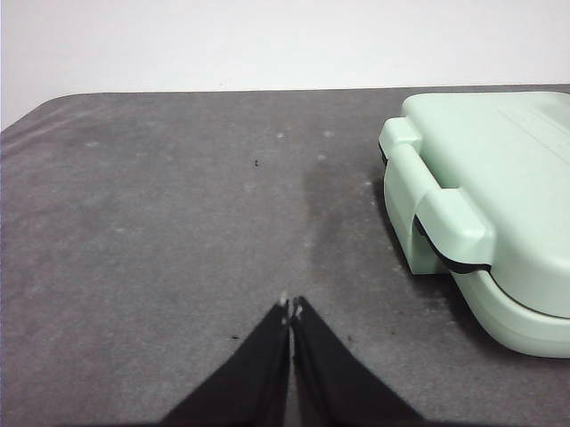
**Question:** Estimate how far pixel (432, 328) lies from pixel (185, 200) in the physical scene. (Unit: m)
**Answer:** 0.249

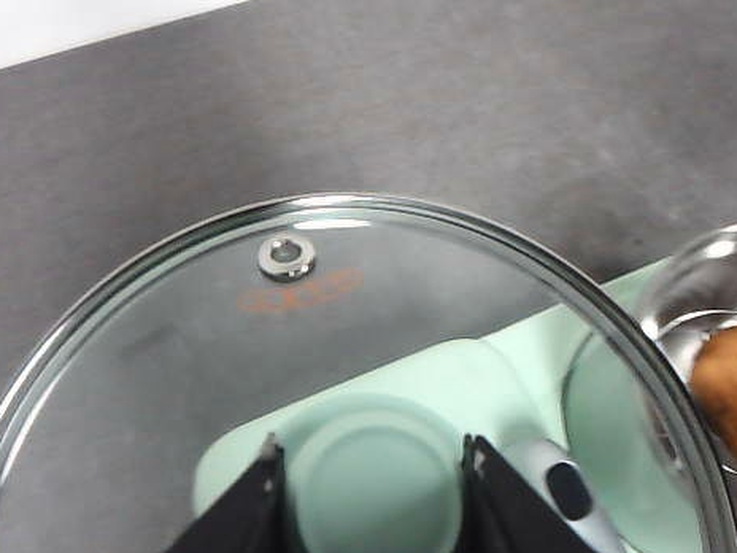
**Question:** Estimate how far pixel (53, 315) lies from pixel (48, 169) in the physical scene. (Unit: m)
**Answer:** 0.103

